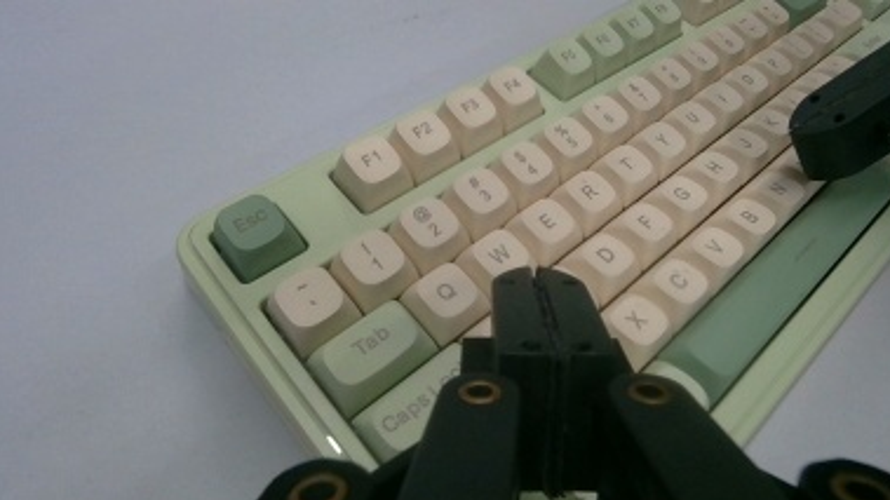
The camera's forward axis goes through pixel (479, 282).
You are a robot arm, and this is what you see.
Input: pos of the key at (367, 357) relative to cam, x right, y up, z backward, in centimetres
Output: [-2.6, -1.8, -12.1]
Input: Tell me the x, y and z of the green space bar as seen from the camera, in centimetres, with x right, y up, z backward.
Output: [6.2, -1.7, -13.3]
